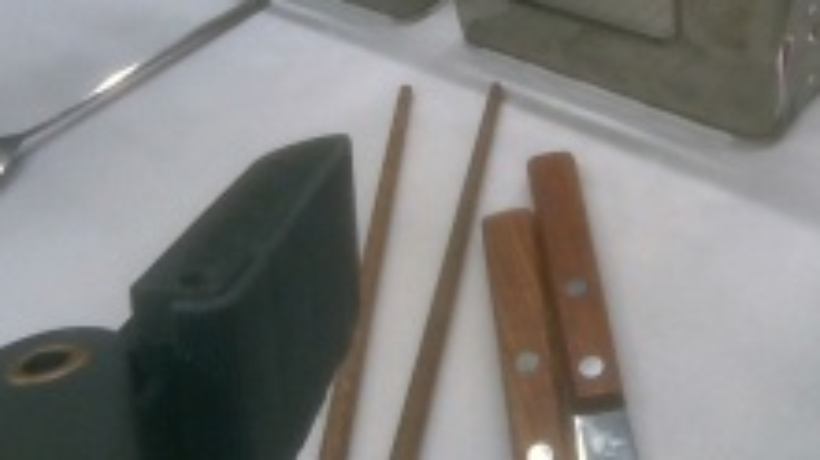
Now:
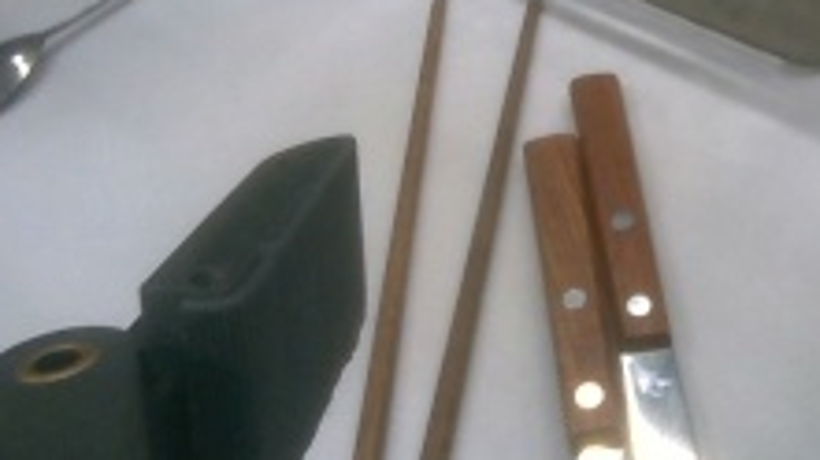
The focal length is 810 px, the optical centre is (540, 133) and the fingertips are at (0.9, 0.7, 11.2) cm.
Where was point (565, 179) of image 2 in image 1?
[521, 250]
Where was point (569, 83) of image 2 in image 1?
[527, 162]
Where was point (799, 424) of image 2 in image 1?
out of view
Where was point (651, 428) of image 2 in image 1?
out of view
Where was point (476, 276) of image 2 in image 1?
[434, 346]
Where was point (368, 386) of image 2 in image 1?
[321, 457]
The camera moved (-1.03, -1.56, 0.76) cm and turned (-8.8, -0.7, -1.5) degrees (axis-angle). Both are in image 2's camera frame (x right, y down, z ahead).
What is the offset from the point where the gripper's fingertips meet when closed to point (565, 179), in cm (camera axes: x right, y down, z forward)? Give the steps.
In image 1: (521, 250)
Lens distortion: small
Without the rotation = (521, 250) rotated by (8.8, 0.7, 1.5) degrees = (530, 124)
Shift in y = 124 - 179 = -55 px
Pixels from centre = 124 - 133 = -9 px
Depth = (focal length * move down - pixels from centre * move ahead) / shift = (810 * (-1.56) - (-9) * 0.76) / (-55) = (-1263.6 - (-6.84)) / (-55) = -1256.76 / (-55) = 22.9 cm
Right of the camera = (x - centre x) * depth / focal length = (565 - 540) * 22.9 / 810 = 0.7 cm
Down from the camera = (y - centre y) * depth / focal length = (179 - 133) * 22.9 / 810 = 1.3 cm
Offset = (right, down, depth) - fingertips = (0.7, 1.3, 22.9) - (0.9, 0.7, 11.2) = (-0.2, 0.6, 11.7) cm
Between the fingers? no
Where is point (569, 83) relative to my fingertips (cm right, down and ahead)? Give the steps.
In image 1: (527, 162)
Lens distortion: small
Without the rotation = (527, 162) rotated by (8.8, 0.7, 1.5) degrees = (538, 37)
Shift in y = 37 - 83 = -46 px
Pixels from centre = 37 - 133 = -96 px
Depth = (focal length * move down - pixels from centre * move ahead) / shift = (810 * (-1.56) - (-96) * 0.76) / (-46) = (-1263.6 - (-72.96)) / (-46) = -1190.64 / (-46) = 25.9 cm
Right of the camera = (x - centre x) * depth / focal length = (569 - 540) * 25.9 / 810 = 0.9 cm
Down from the camera = (y - centre y) * depth / focal length = (83 - 133) * 25.9 / 810 = -1.6 cm
Offset = (right, down, depth) - fingertips = (0.9, -1.6, 25.9) - (0.9, 0.7, 11.2) = (0.0, -2.3, 14.7) cm
Between the fingers? no
